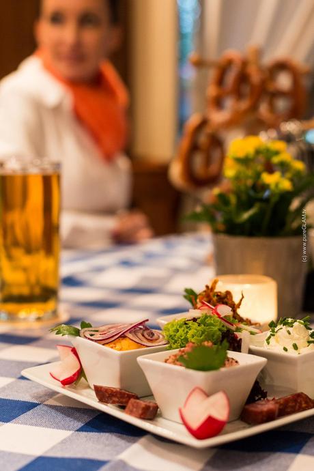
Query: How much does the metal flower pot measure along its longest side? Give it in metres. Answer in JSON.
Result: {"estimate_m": 0.13}
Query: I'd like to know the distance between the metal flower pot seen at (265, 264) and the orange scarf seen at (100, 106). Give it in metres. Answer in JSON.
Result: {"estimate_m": 1.41}
